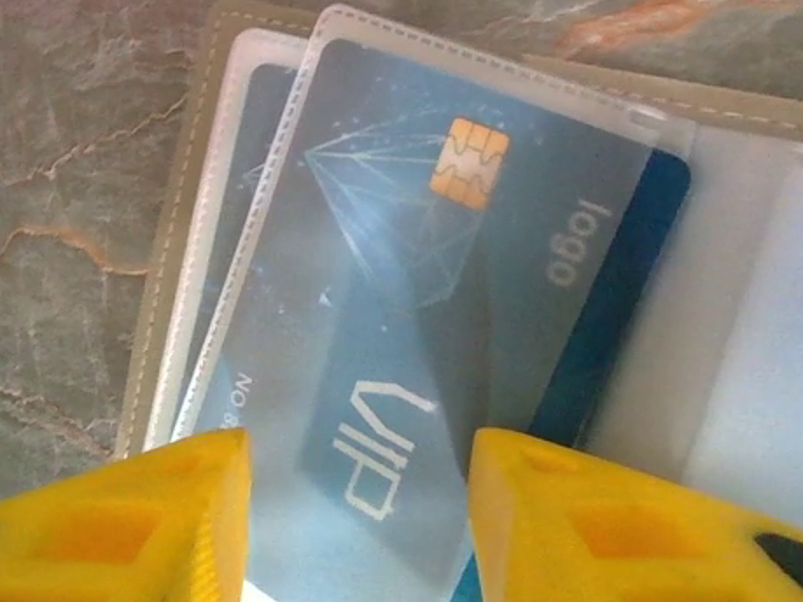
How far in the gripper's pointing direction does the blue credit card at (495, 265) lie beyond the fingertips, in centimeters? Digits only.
1.1
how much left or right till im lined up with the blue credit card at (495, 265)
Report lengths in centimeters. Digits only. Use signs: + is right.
1.8
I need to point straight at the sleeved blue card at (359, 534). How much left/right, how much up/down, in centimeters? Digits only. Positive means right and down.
(-0.1, 1.8)
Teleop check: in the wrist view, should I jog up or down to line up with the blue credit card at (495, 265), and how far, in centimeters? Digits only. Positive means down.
-2.5
